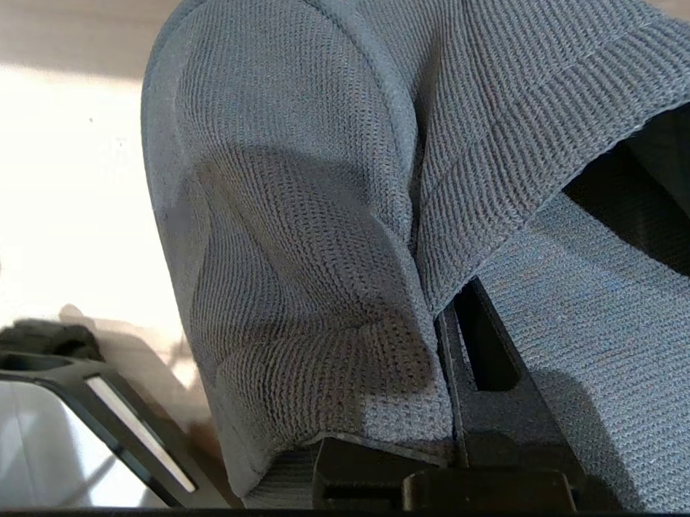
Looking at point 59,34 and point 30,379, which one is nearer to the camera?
point 30,379

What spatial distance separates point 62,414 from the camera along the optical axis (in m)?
0.32

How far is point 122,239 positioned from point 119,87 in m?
0.18

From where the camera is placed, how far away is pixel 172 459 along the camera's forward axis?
369 millimetres

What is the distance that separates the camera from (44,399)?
12.55 inches

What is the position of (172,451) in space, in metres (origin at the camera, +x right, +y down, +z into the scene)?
(-0.135, 0.152, 0.376)

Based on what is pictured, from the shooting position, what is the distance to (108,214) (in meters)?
0.56

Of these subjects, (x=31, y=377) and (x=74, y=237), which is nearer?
(x=31, y=377)

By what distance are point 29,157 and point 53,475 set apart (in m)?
0.40

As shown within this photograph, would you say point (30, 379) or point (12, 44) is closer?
point (30, 379)

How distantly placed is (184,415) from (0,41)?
0.48 m

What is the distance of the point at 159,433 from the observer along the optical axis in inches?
15.03

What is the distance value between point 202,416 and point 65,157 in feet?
1.12

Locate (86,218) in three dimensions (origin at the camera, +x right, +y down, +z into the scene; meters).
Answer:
(-0.300, -0.047, 0.566)

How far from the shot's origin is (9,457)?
319 millimetres

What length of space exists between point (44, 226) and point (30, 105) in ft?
0.46

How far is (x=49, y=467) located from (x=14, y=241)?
13.73 inches

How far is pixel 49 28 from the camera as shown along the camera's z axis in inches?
22.33

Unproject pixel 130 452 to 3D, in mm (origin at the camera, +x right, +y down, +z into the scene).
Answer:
(-146, 132, 328)

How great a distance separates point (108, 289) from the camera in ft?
1.85

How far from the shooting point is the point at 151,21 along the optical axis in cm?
56.3
